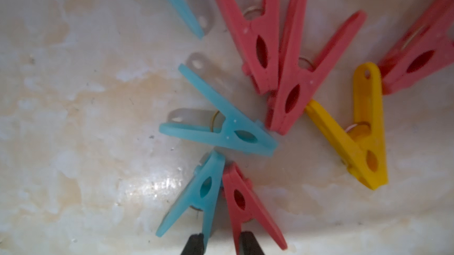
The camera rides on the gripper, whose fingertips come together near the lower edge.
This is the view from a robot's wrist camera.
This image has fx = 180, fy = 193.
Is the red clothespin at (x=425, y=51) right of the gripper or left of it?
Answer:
The red clothespin at (x=425, y=51)? right.
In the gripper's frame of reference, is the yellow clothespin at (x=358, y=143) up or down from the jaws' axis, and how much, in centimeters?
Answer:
Move 5.2 cm up.
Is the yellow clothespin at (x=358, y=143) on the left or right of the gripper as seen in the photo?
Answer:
The yellow clothespin at (x=358, y=143)? right.
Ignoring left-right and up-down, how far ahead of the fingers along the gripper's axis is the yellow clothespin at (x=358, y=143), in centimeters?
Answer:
Around 1.3 cm to go.
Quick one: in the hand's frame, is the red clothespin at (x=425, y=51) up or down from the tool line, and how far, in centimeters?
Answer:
You'd move 8.8 cm up.
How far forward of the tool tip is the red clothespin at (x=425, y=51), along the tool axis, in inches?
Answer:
Something like 0.8 in.
